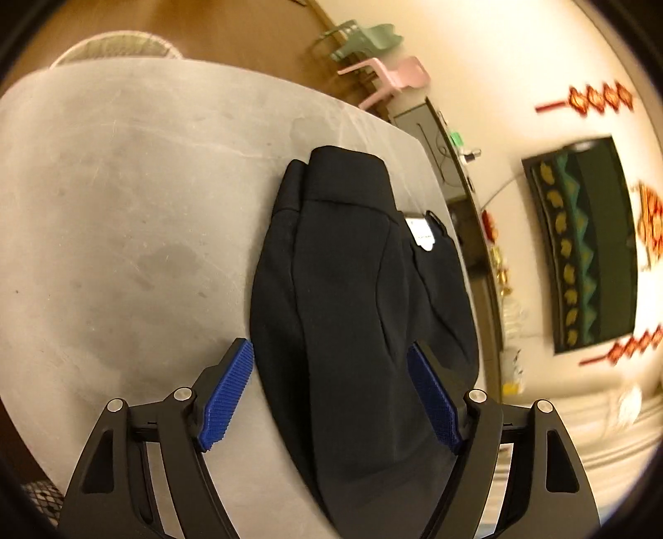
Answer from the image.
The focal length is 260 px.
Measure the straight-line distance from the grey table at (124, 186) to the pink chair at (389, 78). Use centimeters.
196.1
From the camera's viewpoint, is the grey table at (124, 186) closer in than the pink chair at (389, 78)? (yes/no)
yes
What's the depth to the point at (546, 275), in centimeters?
140.9
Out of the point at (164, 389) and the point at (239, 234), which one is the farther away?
point at (239, 234)
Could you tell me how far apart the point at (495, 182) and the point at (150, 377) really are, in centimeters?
204.0
